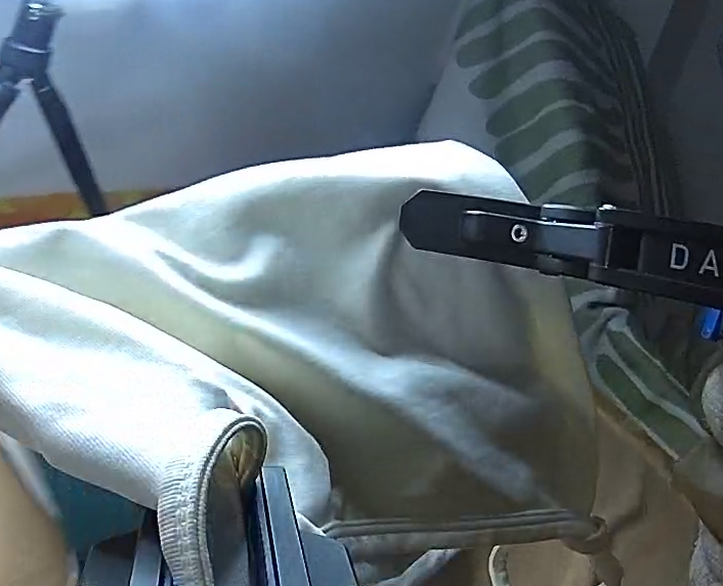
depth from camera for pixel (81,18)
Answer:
About 41.8cm.
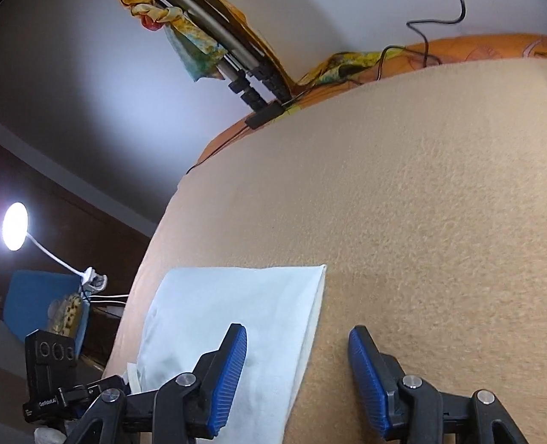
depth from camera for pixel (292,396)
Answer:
About 11.5cm.
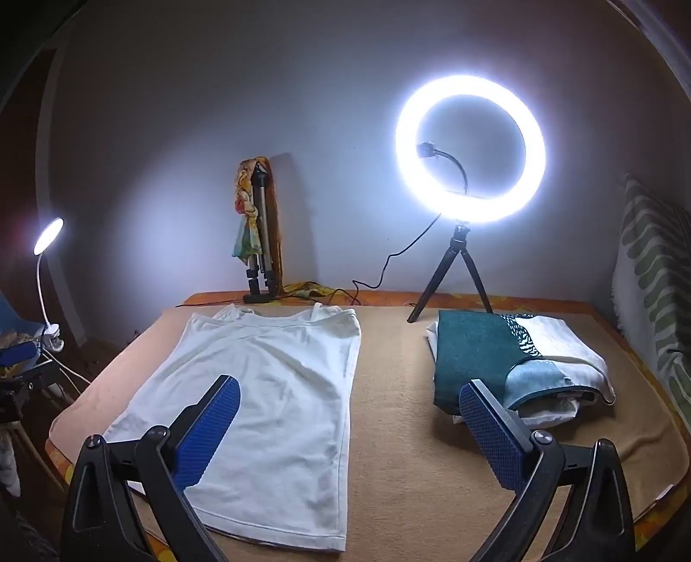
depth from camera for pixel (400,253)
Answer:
About 60.7cm.
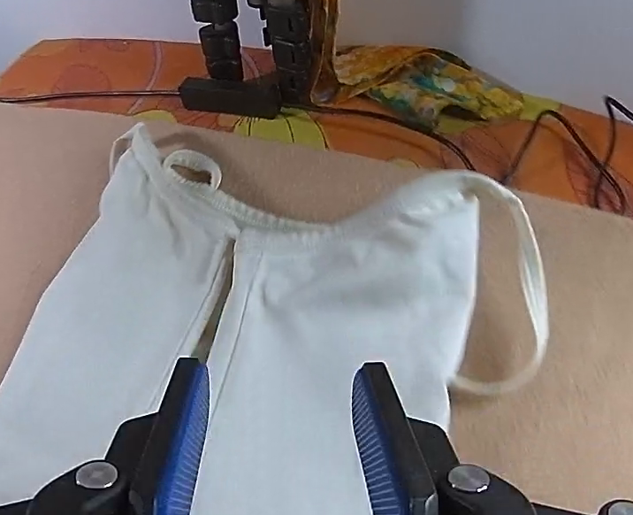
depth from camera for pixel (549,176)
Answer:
About 29.7cm.
